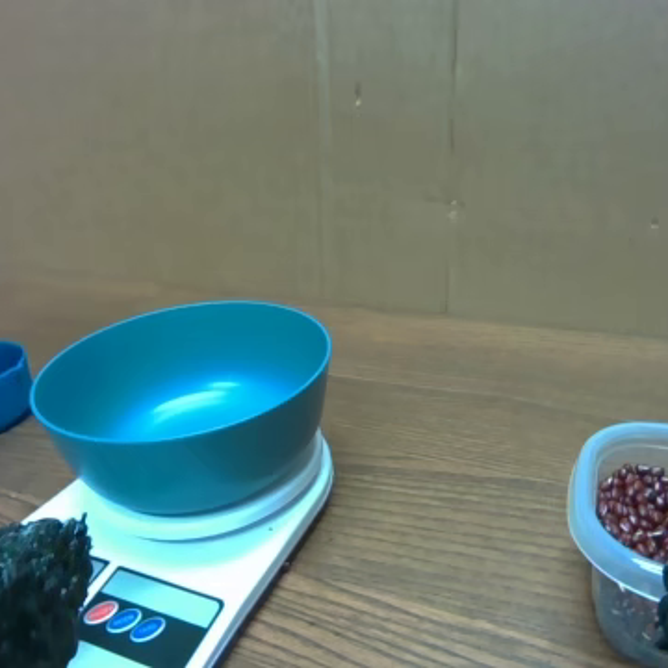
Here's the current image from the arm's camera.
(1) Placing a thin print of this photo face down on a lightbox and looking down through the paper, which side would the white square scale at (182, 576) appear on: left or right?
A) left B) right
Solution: B
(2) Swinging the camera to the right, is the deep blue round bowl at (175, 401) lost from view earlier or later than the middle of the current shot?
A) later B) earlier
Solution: B
